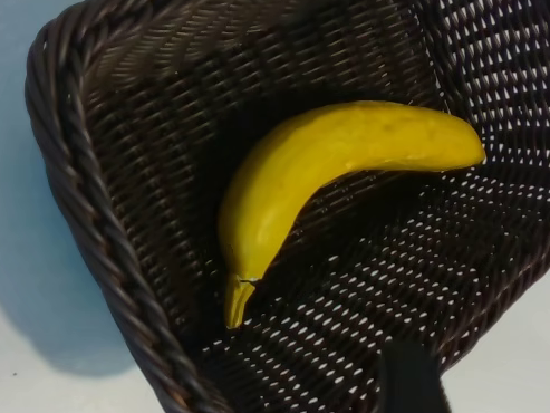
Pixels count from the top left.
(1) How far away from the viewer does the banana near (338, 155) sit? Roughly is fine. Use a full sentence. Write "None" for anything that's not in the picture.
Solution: Along the camera's viewing axis, the banana near (338, 155) is 13 inches out.
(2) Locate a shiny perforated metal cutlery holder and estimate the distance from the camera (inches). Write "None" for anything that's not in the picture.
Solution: None
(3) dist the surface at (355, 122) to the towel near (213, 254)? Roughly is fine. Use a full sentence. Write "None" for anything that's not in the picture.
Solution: None
